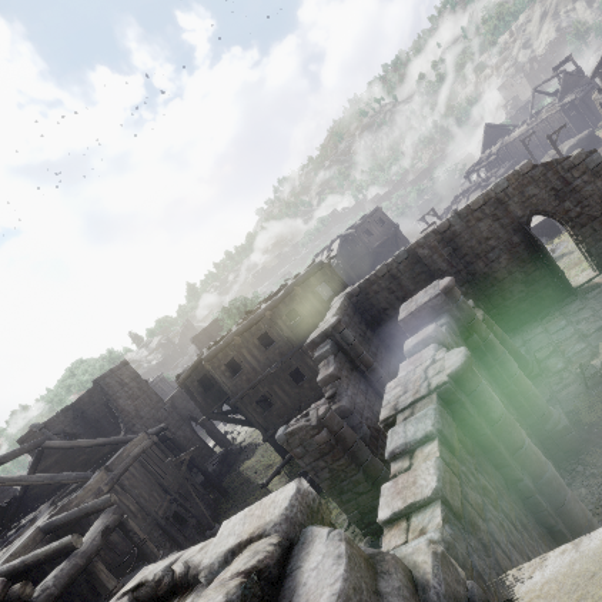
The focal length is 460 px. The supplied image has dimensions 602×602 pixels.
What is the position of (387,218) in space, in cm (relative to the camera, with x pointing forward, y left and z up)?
(5035, -979, 901)

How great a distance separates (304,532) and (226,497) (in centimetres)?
2770

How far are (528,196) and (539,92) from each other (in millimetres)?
52985

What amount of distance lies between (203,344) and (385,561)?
54721 mm

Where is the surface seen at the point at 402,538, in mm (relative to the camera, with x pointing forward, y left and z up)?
(4285, -1009, -2337)

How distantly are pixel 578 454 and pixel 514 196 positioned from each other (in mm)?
11740

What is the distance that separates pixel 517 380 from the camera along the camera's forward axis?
11033mm

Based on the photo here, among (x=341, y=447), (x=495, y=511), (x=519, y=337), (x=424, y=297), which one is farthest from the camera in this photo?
(x=519, y=337)

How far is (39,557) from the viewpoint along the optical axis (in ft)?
43.7

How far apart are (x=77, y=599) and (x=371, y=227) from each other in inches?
1622

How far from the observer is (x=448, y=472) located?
190 inches

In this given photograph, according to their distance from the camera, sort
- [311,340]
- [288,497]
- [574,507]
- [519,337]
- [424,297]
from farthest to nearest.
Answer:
[519,337] → [311,340] → [424,297] → [574,507] → [288,497]

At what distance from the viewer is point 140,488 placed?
21.4 m

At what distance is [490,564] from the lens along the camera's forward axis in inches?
170

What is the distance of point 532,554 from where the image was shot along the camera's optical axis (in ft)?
18.0

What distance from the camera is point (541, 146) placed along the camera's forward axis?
58.0 metres

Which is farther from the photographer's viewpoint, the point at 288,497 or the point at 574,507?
the point at 574,507

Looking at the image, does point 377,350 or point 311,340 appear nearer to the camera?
point 311,340

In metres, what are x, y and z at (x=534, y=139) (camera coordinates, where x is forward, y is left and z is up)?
(58.40, -31.19, 21.49)

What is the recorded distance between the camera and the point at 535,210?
1870cm

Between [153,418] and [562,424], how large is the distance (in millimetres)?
29737

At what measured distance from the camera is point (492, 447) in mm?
6454

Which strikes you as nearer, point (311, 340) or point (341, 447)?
point (341, 447)
